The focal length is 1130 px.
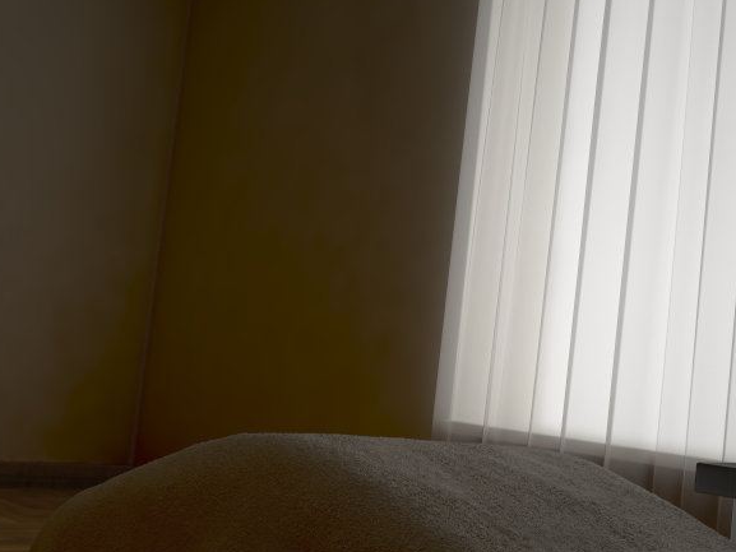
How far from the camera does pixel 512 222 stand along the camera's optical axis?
339 cm

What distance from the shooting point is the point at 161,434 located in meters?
4.58

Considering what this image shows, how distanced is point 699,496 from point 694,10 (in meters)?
1.27

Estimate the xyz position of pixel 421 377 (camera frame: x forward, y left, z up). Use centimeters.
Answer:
(367, -17, -33)

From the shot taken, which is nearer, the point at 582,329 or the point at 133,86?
the point at 582,329

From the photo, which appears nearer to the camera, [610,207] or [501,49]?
[610,207]

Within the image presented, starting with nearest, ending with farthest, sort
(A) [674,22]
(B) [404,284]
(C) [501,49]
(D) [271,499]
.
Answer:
(D) [271,499]
(A) [674,22]
(C) [501,49]
(B) [404,284]

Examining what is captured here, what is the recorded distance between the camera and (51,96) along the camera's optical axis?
4393 mm

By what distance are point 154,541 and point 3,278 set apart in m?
3.13

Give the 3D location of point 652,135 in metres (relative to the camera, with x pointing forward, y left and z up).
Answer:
(3.09, -0.76, 0.38)

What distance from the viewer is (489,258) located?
3.44m

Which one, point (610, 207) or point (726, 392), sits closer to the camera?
point (726, 392)

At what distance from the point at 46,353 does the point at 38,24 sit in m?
1.30

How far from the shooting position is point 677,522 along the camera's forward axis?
1.47 meters

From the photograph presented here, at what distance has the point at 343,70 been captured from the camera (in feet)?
13.5

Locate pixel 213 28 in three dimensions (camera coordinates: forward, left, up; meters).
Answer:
(4.73, 0.66, 1.05)

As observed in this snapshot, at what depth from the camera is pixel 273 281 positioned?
4.23 m

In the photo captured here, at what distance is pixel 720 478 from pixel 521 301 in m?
1.65

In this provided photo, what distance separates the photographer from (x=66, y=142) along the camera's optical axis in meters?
4.45

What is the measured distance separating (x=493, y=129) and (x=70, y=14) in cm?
195

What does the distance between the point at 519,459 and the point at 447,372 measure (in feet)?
6.58

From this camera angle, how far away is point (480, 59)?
11.7ft

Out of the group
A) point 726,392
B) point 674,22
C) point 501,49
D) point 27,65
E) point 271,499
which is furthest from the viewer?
point 27,65
